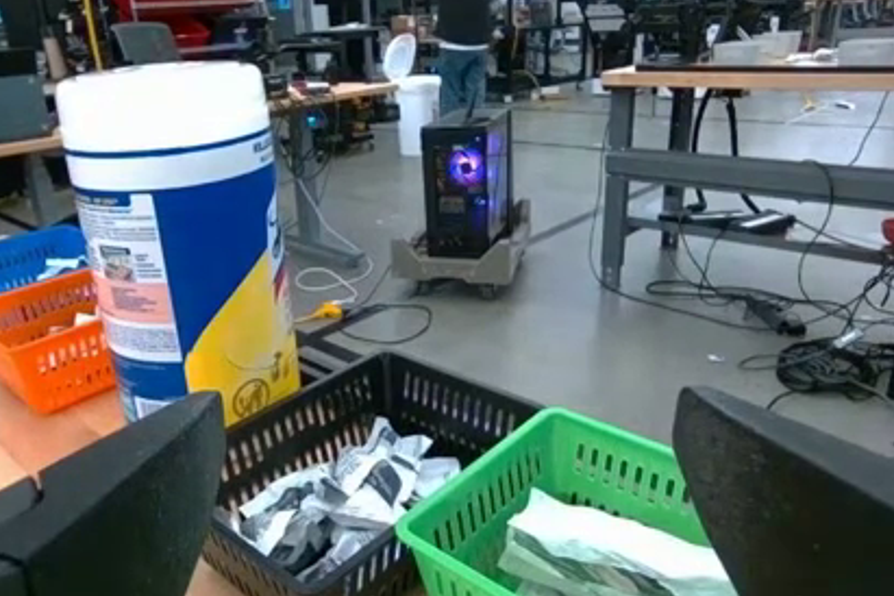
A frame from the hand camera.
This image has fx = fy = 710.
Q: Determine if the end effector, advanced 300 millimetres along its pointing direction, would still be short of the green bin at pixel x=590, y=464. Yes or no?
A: No
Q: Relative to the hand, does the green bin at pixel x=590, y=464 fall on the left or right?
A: Right
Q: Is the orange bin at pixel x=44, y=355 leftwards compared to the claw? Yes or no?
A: Yes
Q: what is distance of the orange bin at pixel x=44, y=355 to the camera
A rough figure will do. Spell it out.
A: Four hundred thirty-nine millimetres
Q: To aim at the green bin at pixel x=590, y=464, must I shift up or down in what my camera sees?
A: Down
